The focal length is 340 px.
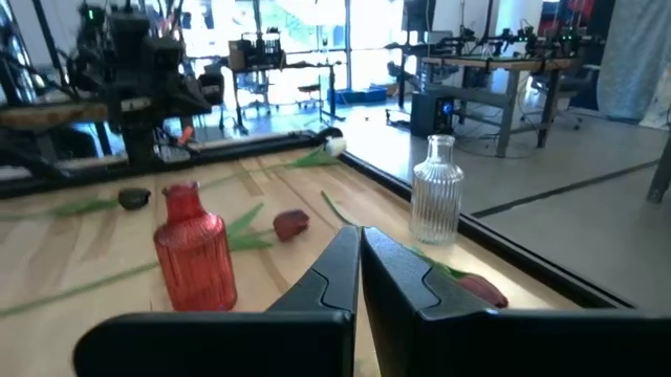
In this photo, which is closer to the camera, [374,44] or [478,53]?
[478,53]

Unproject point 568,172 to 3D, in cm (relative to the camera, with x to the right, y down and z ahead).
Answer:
(194.4, -10.4, 277.8)

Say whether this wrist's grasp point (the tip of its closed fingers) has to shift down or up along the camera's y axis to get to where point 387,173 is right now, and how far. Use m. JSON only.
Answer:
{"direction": "up", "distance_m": 0.039}

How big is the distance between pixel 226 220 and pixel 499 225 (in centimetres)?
197.4

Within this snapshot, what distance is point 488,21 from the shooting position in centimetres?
400.8

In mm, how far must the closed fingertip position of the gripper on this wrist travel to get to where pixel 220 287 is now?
237

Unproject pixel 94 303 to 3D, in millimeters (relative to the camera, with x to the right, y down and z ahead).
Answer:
(-238, 118, 336)

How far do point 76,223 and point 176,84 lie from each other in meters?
0.25

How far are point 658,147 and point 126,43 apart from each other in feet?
14.52

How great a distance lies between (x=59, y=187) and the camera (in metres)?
0.60

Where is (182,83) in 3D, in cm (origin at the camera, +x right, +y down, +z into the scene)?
(-22.7, -15.4, 51.1)

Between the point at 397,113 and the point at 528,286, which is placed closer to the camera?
the point at 528,286

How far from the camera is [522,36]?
3159 mm

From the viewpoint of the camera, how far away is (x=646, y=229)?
6.434 feet

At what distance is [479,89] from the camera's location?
10.670 feet

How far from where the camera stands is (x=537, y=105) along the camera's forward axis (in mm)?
3580

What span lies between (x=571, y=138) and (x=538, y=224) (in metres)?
2.16

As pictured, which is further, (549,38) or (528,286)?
(549,38)

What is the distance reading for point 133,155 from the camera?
641 millimetres

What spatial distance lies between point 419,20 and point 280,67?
5.696 feet

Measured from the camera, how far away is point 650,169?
2.78 m

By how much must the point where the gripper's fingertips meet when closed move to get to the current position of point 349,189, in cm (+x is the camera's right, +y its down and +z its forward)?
(1.7, -1.2, 46.6)

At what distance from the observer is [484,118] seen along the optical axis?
3458 millimetres

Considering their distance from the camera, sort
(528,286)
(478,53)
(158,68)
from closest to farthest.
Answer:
1. (528,286)
2. (158,68)
3. (478,53)

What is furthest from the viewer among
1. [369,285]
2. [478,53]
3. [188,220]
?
[478,53]

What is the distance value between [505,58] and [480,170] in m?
1.12

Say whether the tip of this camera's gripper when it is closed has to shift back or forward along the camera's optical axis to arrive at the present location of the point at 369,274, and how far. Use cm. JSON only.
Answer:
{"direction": "back", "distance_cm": 2.0}
